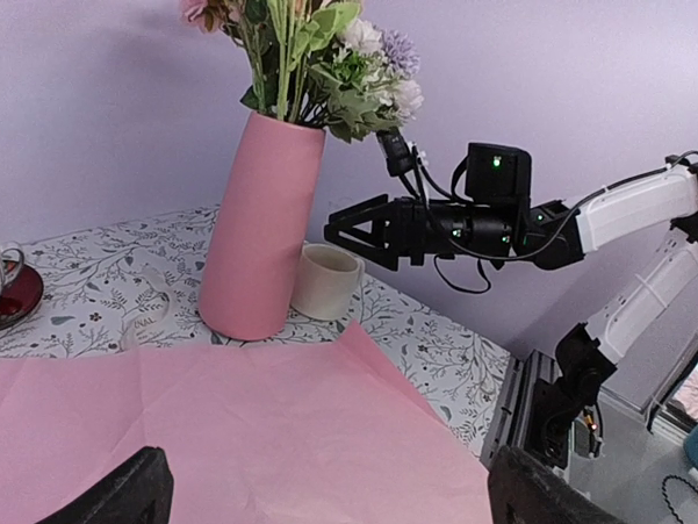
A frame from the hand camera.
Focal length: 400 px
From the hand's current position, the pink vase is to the left.
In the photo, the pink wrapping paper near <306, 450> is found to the left of the gripper.
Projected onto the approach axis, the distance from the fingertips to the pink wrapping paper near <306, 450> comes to 19.6 cm.
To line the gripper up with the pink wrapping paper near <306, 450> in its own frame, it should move 2.5 cm left and 23.1 cm down.
